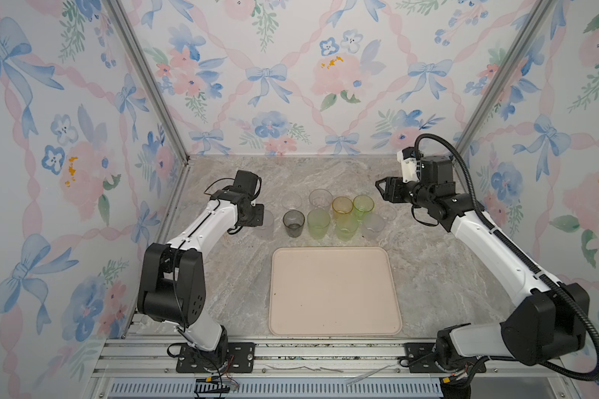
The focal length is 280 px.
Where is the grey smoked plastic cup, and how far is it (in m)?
(294, 222), 1.042 m
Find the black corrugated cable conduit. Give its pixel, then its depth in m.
(515, 248), 0.480 m
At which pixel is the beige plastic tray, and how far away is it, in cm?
(316, 291), 86.9 cm
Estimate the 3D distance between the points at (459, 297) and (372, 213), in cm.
36.2
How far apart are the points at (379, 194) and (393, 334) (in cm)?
51.0
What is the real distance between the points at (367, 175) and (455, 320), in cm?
59.5
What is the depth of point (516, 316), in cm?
44.4
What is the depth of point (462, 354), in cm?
62.8
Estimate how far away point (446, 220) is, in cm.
59.2
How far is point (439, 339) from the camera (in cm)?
68.1
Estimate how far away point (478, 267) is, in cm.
93.4
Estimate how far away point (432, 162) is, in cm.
63.1
